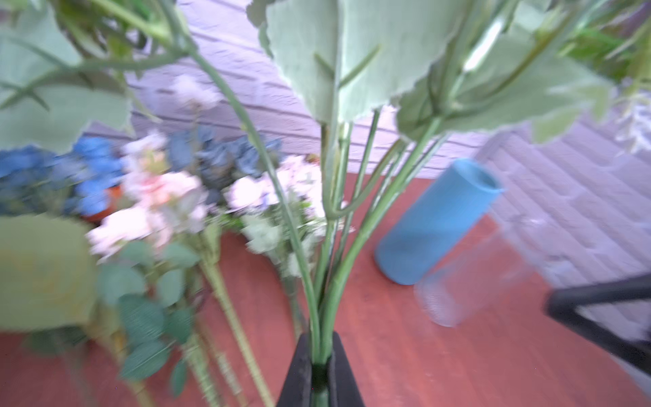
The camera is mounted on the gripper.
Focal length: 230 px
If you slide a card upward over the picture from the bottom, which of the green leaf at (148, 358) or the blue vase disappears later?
The blue vase
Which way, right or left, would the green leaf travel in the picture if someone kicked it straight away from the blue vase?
Left
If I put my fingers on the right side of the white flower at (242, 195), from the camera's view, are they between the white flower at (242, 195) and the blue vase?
Yes
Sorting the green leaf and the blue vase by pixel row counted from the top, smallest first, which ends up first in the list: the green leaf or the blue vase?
The blue vase
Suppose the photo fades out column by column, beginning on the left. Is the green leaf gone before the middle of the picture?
Yes
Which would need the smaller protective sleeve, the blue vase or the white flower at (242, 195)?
The white flower
